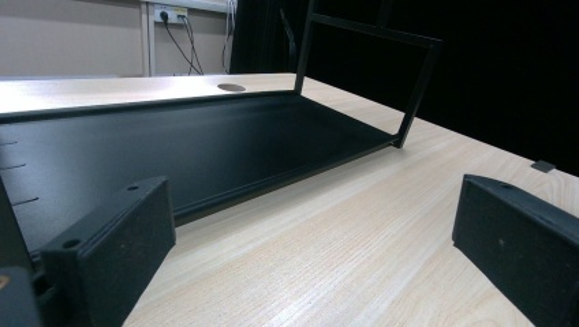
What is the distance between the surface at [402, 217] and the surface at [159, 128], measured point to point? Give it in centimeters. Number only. 24.9
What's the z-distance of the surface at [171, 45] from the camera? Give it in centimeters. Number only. 162.5
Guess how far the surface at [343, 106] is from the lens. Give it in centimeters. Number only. 51.8
